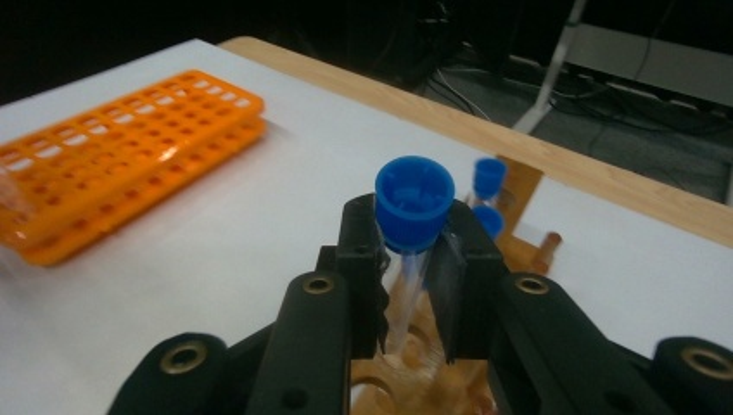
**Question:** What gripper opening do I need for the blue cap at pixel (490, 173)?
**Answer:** 1.4 centimetres

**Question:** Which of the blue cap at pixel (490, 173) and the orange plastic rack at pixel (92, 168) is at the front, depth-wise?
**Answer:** the blue cap

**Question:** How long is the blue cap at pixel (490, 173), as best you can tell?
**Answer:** 2.1 centimetres

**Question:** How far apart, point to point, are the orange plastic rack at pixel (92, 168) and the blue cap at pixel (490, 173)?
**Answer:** 31.0 centimetres

